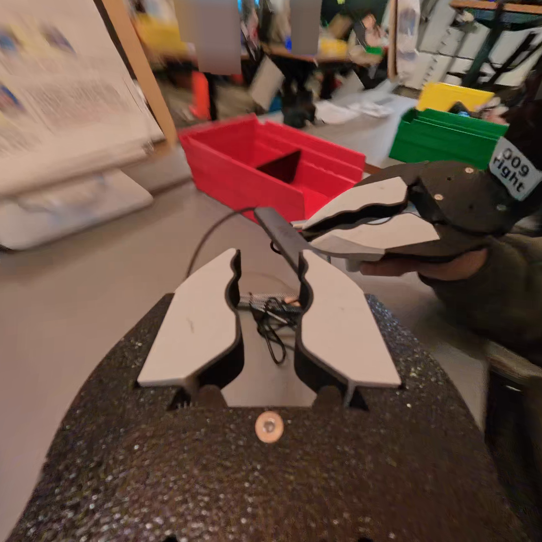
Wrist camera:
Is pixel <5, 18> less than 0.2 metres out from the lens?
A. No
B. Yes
A. No
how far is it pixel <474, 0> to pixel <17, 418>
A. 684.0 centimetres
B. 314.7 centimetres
B. 314.7 centimetres
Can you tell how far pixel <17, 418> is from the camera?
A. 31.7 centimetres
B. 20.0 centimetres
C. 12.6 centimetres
B. 20.0 centimetres
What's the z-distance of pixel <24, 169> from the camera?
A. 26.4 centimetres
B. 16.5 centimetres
A. 26.4 centimetres
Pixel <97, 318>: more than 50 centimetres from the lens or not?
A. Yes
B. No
B. No
